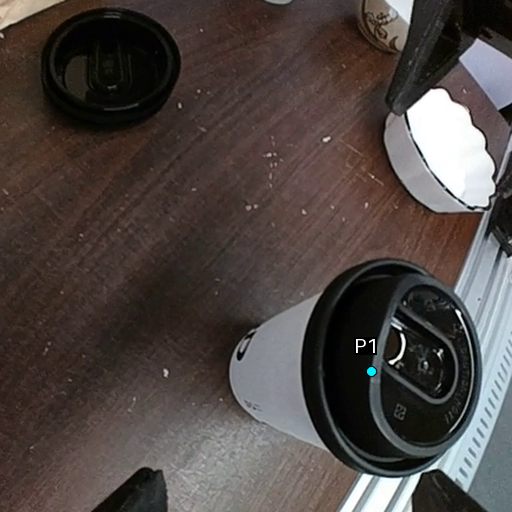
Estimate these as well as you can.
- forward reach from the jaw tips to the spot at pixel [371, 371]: 1.4 in
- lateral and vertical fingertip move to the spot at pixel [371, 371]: right by 1.0 in, up by 0.5 in
